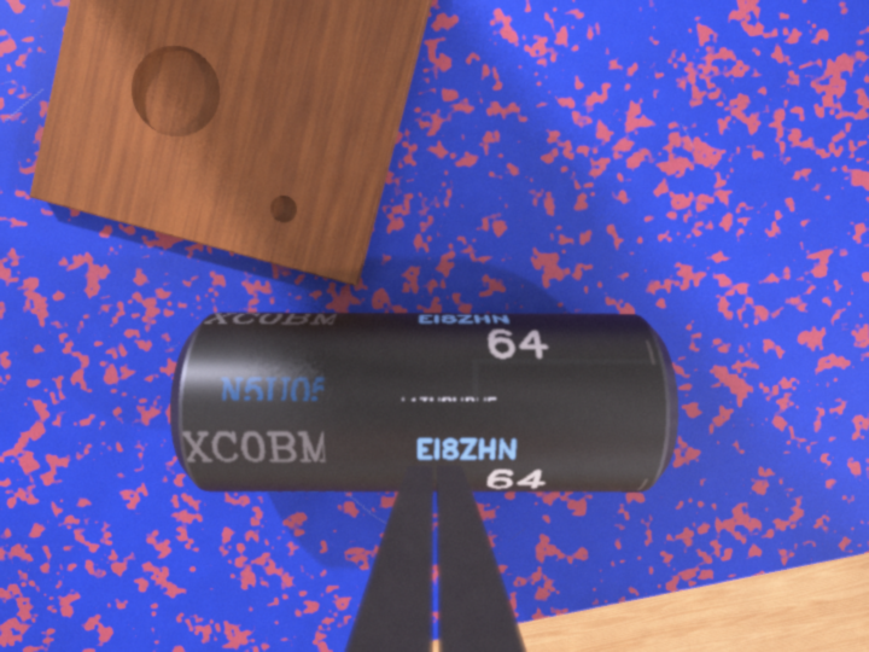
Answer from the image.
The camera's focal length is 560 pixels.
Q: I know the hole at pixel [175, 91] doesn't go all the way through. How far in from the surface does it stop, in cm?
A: 0.4
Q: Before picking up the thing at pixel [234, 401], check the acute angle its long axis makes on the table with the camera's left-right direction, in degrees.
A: 0
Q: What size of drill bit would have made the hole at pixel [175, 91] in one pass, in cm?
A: 2.8
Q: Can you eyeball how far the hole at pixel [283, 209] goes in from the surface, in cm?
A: 0.3
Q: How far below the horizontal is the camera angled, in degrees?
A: 85
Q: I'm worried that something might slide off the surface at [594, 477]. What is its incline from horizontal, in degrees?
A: 38
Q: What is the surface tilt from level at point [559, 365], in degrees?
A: 34
